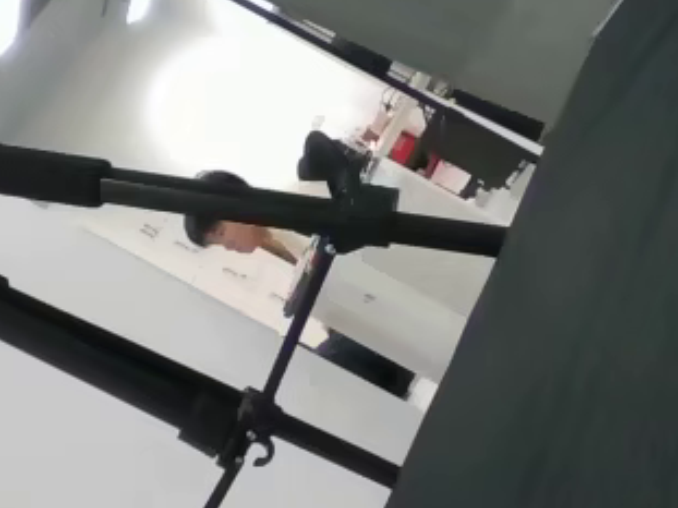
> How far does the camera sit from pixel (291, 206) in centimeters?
Seen from the camera, pixel (291, 206) lies at a depth of 77.1 cm.
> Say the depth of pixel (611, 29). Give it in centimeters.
The estimated depth of pixel (611, 29) from the camera is 74.4 cm.
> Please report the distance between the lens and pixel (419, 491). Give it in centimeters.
The distance between the lens and pixel (419, 491) is 56.6 cm.
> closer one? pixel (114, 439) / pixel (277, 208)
Of the two, pixel (114, 439) and pixel (277, 208), the one nearest the camera is pixel (277, 208).
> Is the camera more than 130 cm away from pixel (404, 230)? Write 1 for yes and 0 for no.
0
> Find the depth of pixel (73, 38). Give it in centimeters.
Pixel (73, 38) has a depth from the camera of 684.0 cm.
